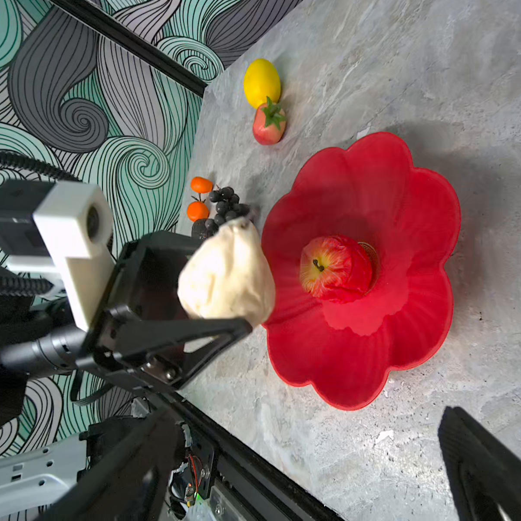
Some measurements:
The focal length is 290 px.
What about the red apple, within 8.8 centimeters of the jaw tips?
No.
